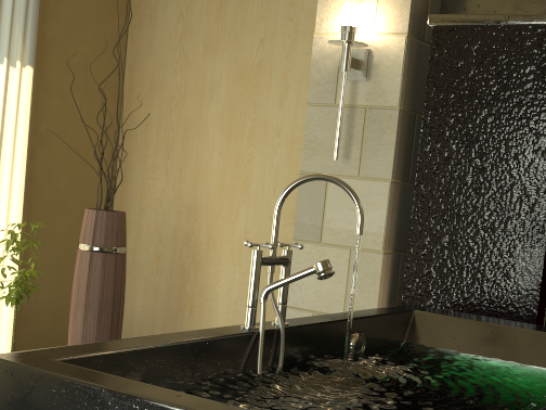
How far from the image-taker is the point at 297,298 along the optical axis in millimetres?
4369

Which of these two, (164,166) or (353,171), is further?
(164,166)

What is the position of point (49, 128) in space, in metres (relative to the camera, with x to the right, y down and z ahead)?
(-1.15, -0.39, 4.96)

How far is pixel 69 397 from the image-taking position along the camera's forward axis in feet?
6.10

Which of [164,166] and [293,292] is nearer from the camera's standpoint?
[293,292]

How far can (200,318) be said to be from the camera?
5059 millimetres

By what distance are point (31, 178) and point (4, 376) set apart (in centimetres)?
305

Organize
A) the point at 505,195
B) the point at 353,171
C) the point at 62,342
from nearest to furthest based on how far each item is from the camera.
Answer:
the point at 505,195 → the point at 353,171 → the point at 62,342

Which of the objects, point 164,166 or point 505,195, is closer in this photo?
point 505,195

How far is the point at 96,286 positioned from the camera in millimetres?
4257

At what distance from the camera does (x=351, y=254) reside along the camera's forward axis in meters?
4.23

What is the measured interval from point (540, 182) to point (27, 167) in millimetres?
2522

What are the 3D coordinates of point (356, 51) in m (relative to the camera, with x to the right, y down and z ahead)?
(0.37, -0.66, 4.24)

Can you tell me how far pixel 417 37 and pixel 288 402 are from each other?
7.59 ft

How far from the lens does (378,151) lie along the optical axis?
4.18m

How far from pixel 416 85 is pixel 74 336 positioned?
189cm

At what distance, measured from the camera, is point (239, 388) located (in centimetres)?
245

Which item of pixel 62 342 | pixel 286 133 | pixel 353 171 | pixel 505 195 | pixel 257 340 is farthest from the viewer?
pixel 62 342

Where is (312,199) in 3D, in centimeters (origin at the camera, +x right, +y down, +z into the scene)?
(18, -3, 434)

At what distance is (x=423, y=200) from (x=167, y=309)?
5.71 feet

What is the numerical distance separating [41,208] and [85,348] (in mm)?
2909

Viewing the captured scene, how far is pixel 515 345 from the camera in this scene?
3.35m

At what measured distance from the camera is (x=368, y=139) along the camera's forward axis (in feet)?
13.8
